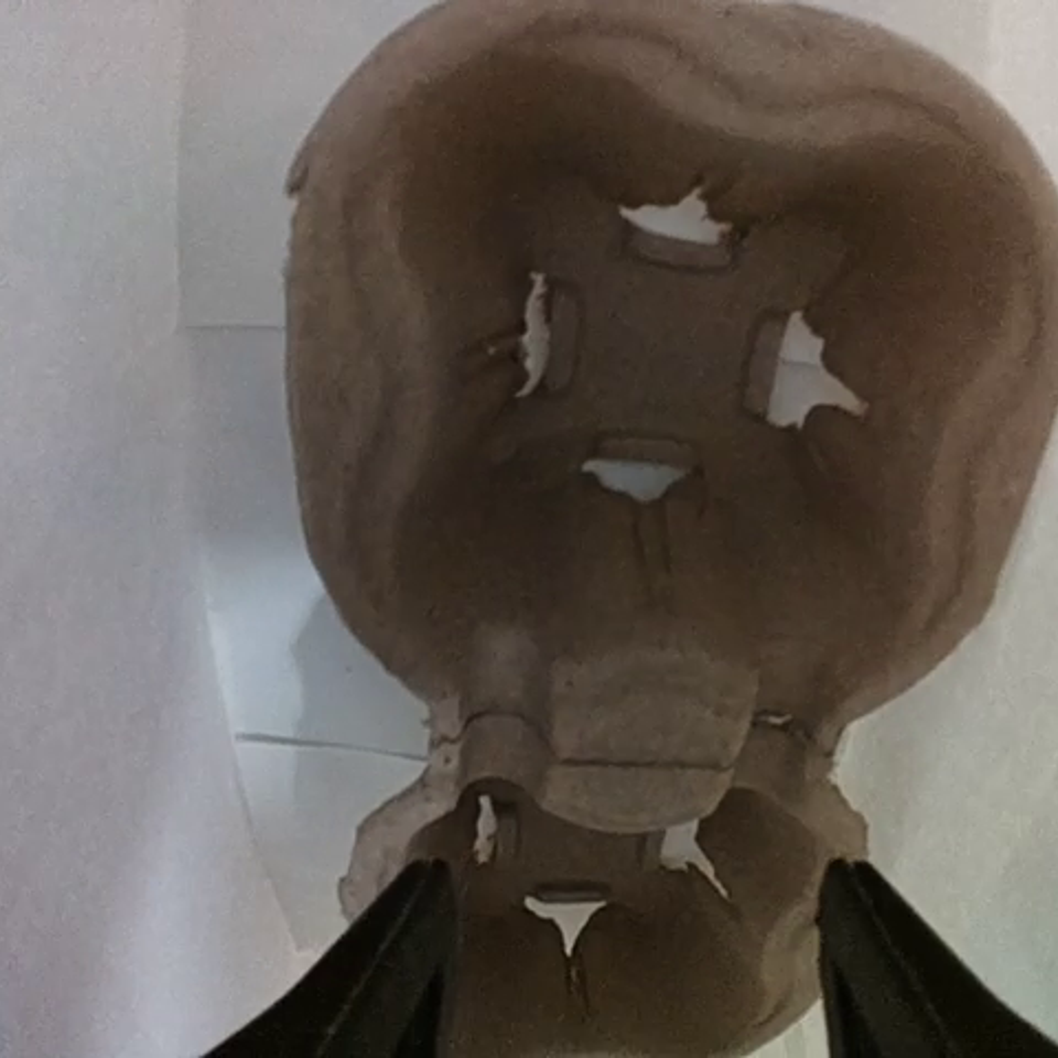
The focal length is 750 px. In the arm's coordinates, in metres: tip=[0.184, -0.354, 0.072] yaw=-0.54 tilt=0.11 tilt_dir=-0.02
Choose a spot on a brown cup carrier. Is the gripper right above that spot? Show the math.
Brown cup carrier: pixel (635, 671)
Going straight down, the gripper lands at: (626, 790)
Error right in the image ≈ 0.002 m
Error up in the image ≈ 0.021 m
Image right, in the arm's axes = (cos(yaw), sin(yaw)) = (cos(-0.54), sin(-0.54)) = (0.858, -0.514)
Image up, in the arm's axes = (-sin(yaw), cos(yaw)) = (0.514, 0.858)
Move = error right * image right + error up * image up = 0.002 * (0.858, -0.514) + 0.021 * (0.514, 0.858) = (0.013, 0.017) m
Goal = tip + move = (0.184, -0.354) + (0.013, 0.017) = (0.197, -0.337) m
Length of the move = sqrt(0.013^2 + 0.017^2) = 0.021 m
Lined up (within 0.02 m)? 0.021 >= 0.02, so no
